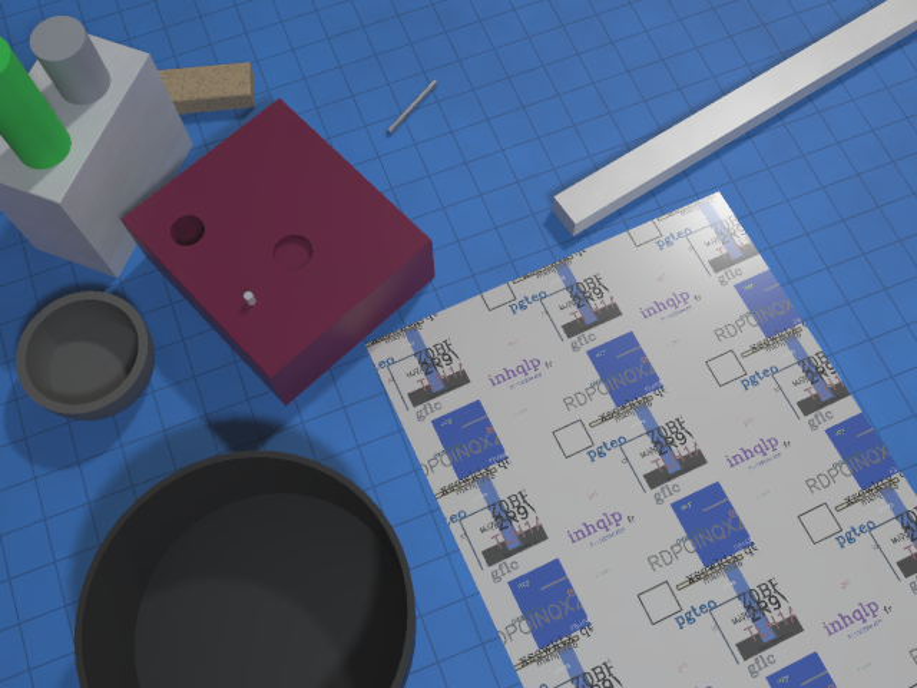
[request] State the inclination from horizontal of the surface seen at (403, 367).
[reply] approx. 0 deg
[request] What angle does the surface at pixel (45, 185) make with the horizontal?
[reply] approx. 0 deg
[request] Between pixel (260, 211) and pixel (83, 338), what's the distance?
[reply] approx. 4 inches
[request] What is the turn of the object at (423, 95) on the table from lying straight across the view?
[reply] approx. 52 deg
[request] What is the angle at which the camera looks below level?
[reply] approx. 68 deg
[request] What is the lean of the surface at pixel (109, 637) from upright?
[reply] approx. 3 deg
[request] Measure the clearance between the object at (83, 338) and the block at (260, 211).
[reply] approx. 1 inch
